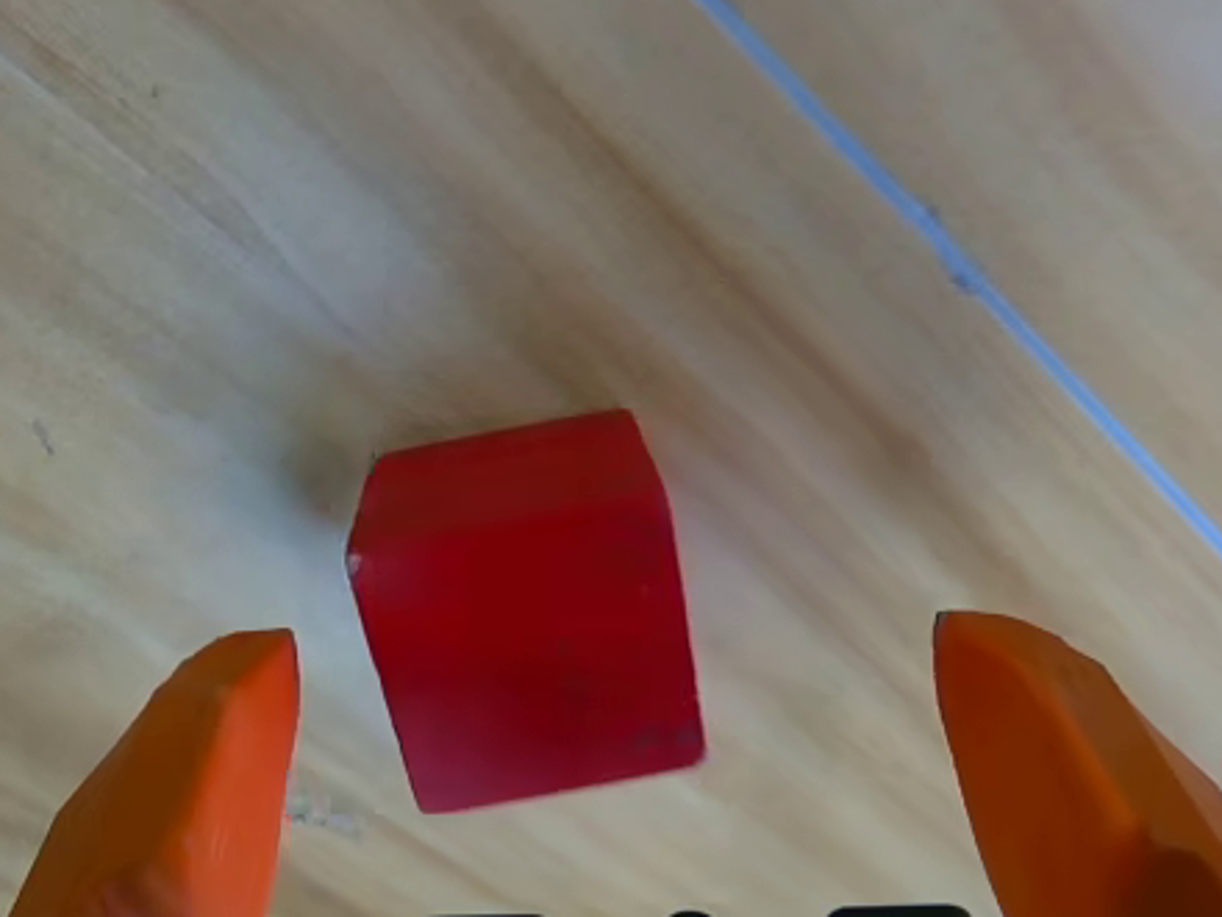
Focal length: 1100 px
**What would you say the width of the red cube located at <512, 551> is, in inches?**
Somewhere near 1.5in.

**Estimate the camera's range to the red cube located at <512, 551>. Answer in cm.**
About 13.3cm from the camera.

